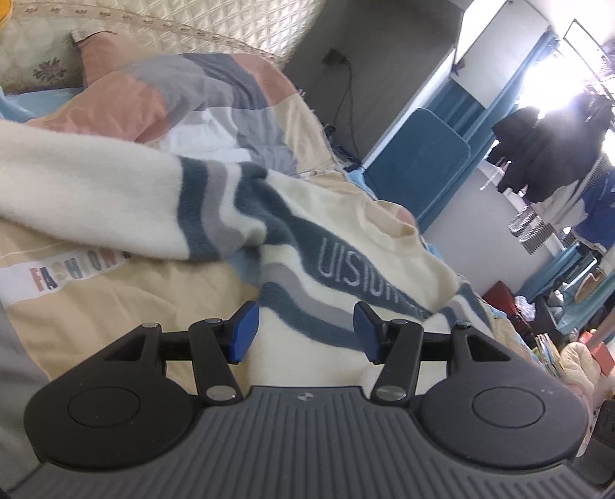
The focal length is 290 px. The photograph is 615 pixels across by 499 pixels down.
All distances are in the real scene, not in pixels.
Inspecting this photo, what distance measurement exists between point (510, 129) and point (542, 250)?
3.815 ft

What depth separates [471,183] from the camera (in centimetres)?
188.5

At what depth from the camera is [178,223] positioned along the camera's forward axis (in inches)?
10.20

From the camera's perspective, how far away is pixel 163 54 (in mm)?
375

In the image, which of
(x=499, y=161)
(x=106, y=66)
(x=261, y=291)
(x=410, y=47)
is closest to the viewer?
(x=261, y=291)

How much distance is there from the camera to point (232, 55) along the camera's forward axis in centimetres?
55.7

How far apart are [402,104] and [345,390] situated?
4.541 feet

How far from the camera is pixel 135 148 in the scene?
0.717 ft

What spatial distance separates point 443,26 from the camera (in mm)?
892

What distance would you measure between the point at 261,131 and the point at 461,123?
5.873ft

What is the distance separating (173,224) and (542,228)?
1888 mm

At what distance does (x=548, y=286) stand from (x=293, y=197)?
235.8cm

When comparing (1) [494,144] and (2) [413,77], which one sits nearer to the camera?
(2) [413,77]

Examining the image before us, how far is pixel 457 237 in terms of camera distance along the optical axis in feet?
6.821

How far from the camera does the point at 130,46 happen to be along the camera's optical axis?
352 mm

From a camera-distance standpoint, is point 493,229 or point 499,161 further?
point 493,229

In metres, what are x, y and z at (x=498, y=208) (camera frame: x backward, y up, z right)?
(-1.858, 0.269, 1.456)

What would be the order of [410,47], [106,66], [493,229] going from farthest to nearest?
[493,229]
[410,47]
[106,66]

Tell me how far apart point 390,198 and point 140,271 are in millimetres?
1261

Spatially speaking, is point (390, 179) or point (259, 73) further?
point (390, 179)

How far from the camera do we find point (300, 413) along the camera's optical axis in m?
0.054

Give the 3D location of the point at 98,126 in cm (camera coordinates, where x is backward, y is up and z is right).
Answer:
(-23.8, 12.9, -23.2)

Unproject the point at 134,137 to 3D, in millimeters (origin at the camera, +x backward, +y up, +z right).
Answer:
(-276, 123, -201)
